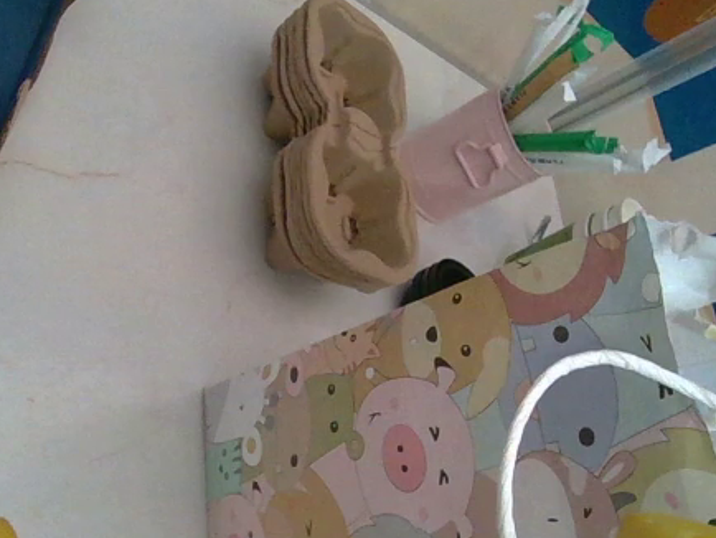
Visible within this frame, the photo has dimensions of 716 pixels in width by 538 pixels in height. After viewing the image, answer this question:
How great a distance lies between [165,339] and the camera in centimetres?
37.7

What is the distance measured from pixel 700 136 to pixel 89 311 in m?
0.795

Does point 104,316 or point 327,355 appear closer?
point 327,355

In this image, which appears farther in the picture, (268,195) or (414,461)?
(268,195)

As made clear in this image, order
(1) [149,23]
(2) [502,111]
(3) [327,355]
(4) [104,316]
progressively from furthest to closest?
(2) [502,111]
(1) [149,23]
(4) [104,316]
(3) [327,355]

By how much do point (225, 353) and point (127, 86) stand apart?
186mm

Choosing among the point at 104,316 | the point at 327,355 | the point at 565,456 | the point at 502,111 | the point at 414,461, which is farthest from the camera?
the point at 502,111

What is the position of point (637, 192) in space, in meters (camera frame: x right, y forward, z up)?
(0.369, 0.898, 0.100)

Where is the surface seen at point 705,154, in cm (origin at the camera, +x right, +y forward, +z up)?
(43.1, 85.1, 14.1)

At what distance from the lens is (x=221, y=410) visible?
362mm

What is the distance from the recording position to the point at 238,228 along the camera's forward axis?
450mm

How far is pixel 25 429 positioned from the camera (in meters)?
0.301

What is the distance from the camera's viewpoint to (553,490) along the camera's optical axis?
218 mm

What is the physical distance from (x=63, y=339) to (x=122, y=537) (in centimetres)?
10.8

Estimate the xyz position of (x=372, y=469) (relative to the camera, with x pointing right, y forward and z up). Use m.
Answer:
(0.006, 0.273, -0.085)

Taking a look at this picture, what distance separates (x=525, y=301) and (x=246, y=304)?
9.21 inches

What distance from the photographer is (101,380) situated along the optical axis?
338 mm

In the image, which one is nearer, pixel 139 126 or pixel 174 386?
pixel 174 386

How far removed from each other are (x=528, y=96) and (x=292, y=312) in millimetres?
251

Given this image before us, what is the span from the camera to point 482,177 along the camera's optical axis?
22.72 inches

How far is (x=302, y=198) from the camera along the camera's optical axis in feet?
1.342

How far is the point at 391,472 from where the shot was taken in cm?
26.6

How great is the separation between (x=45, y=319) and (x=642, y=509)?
11.20 inches
